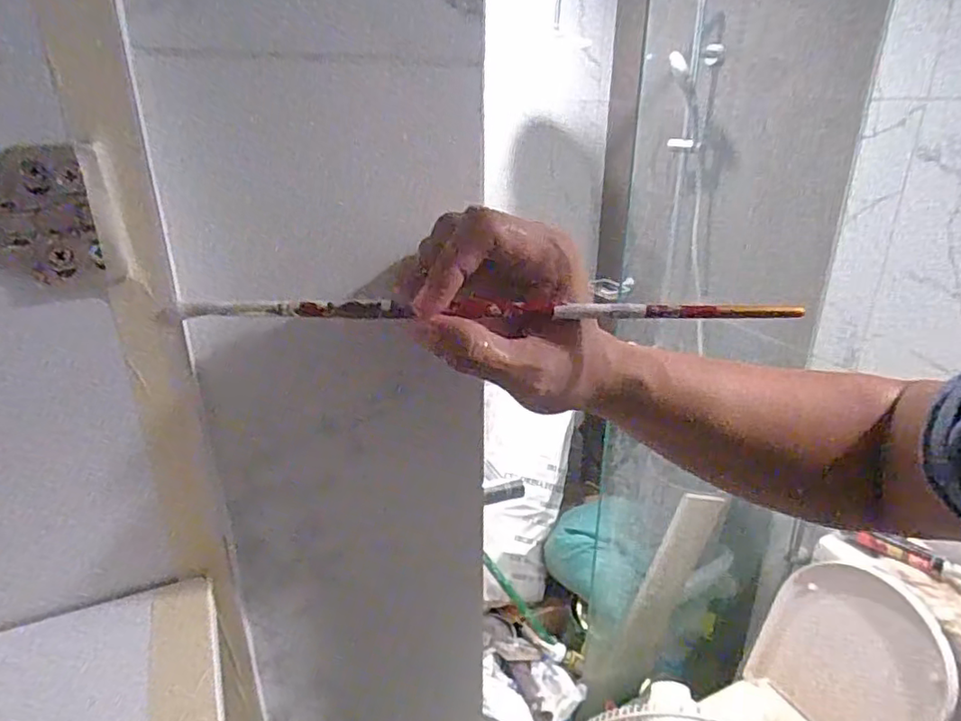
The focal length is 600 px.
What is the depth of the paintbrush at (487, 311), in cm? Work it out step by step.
Edge pixels: (174, 311), (804, 311)
Physical size across the view ≈ 29.5 cm
Size in the image = 804 - 174 = 630 px
Depth = focal length × physical size / size in the image = 600 × 29.5 / 630 = 28.1 cm
